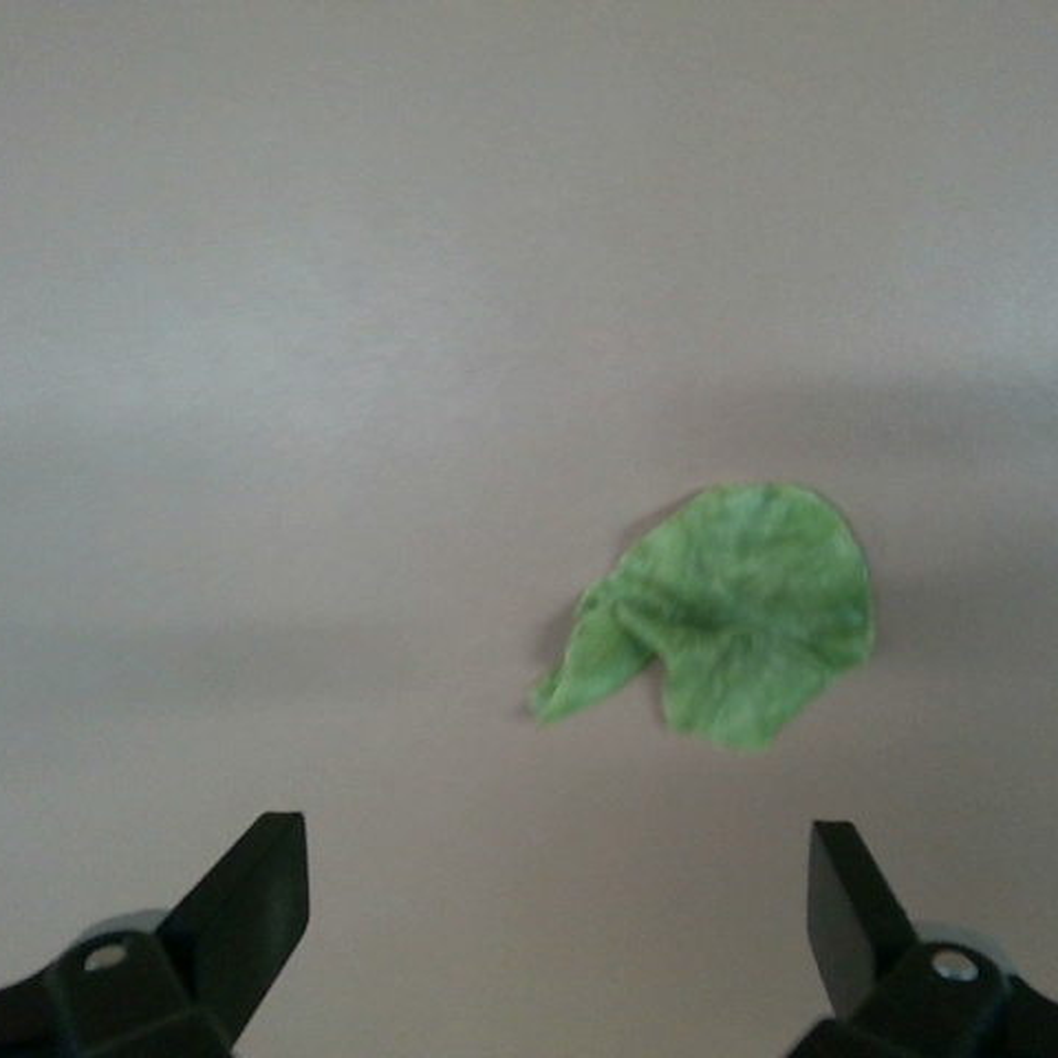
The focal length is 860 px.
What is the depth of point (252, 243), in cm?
33.2
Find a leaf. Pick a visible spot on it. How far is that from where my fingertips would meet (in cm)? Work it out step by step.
Where the fingertips would meet: pixel (559, 861), depth ≈ 16.4 cm
Leaf: pixel (746, 589), depth ≈ 35.3 cm
Forward = object depth - fingertip depth = 35.3 - 16.4 = 18.9 cm
Right of the fingertips ≈ 6.5 cm
Down from the fingertips ≈ -4.1 cm
Total distance = √(forward² + right² + down²) = √(18.9² + 6.5² + (-4.1)²) = 20.4 cm
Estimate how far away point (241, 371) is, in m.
0.340
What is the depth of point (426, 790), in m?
0.372
